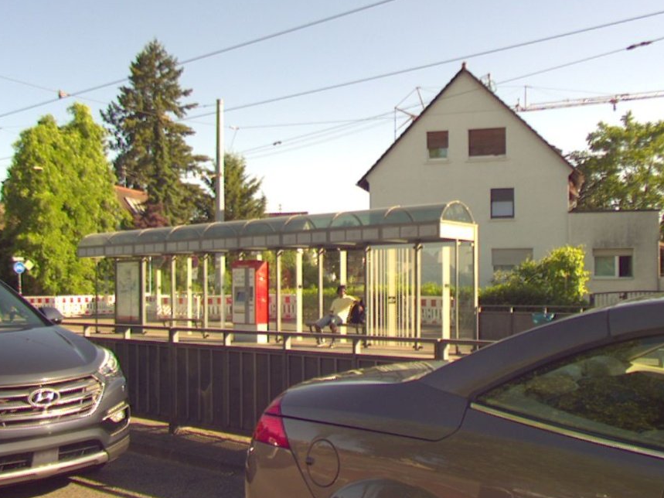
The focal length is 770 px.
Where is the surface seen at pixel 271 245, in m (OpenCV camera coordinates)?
(-1.38, -0.08, 17.42)

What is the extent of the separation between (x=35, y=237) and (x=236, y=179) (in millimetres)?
23157

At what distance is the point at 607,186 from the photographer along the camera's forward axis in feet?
178

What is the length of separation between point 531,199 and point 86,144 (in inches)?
1102

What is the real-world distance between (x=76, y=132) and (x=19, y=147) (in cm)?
479

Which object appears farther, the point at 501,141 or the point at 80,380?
the point at 501,141

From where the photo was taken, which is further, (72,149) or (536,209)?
(72,149)

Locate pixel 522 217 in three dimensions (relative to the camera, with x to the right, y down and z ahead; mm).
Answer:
(8760, -1387, 35773)

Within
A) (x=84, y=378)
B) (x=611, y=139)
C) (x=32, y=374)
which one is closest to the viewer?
(x=32, y=374)

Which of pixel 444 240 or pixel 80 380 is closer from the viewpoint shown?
pixel 80 380

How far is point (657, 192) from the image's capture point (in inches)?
2323

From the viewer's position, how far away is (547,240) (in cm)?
3543

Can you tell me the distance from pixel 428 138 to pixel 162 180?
25116mm

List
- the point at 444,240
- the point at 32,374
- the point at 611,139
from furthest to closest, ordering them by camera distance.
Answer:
the point at 611,139 > the point at 444,240 > the point at 32,374

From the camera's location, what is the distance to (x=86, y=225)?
47824 millimetres

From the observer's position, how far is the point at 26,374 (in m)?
4.90

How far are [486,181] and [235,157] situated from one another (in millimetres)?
32903

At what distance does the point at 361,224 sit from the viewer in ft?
51.6

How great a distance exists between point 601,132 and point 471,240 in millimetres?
45575

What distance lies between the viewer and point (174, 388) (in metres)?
6.91

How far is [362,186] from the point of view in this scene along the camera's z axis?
3816cm

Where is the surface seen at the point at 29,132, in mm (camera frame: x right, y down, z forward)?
(-17970, -6703, 45572)

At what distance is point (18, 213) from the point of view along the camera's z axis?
147 feet
